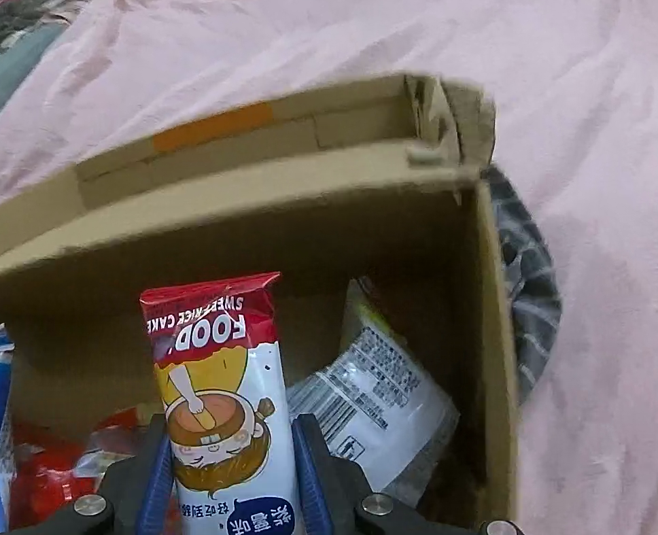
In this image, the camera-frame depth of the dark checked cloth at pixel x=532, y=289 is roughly 8.6 inches.
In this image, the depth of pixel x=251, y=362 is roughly 4.1 inches.
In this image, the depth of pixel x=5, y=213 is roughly 9.1 inches.
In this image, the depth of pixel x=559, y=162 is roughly 11.9 inches.
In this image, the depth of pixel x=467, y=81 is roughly 15.2 inches.
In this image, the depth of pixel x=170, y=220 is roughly 5.5 inches.
